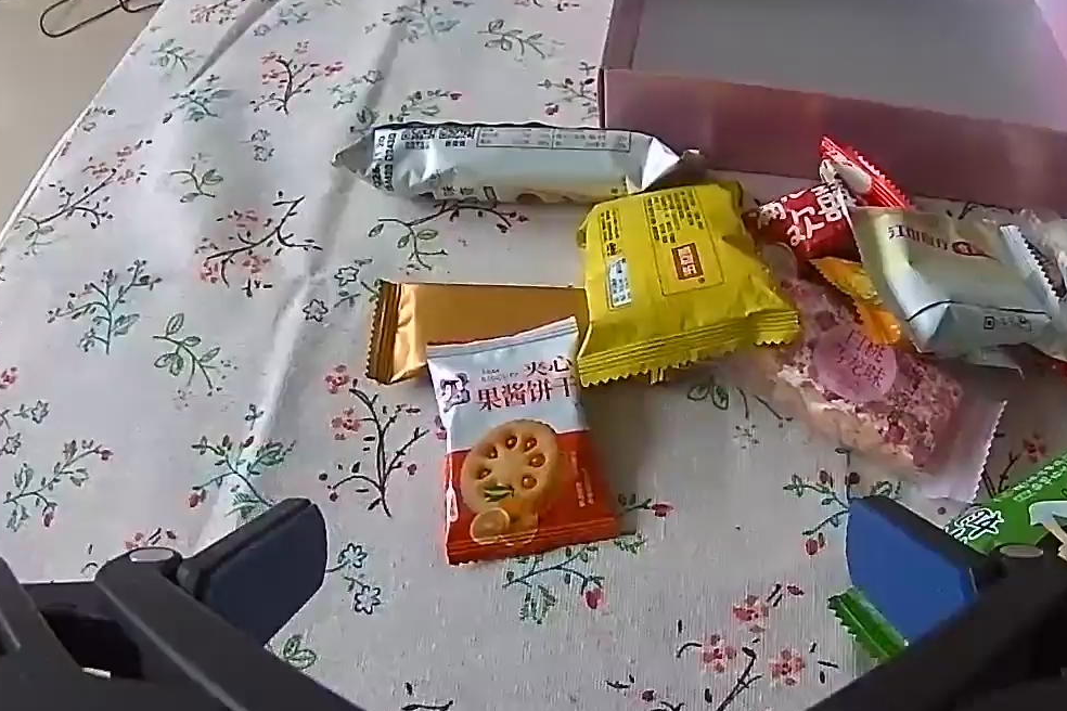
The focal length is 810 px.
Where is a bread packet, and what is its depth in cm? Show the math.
Position in the image: (523, 467)
Opposite edges: (449, 457), (586, 429)
Size in the image = √((586 − 449)² + (457 − 429)²) = 140 px
True size ≈ 4.2 cm
Distance = focal length × true size ÷ size in the image = 810 × 4.2 ÷ 140 = 24.3 cm
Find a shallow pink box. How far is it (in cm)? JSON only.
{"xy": [769, 16], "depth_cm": 39.1}
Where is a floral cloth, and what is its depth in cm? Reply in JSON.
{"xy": [149, 369], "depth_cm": 27.7}
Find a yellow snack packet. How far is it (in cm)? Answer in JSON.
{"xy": [679, 286], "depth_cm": 23.8}
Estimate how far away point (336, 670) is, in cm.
21.1
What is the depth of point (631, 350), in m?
0.24
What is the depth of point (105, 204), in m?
0.34
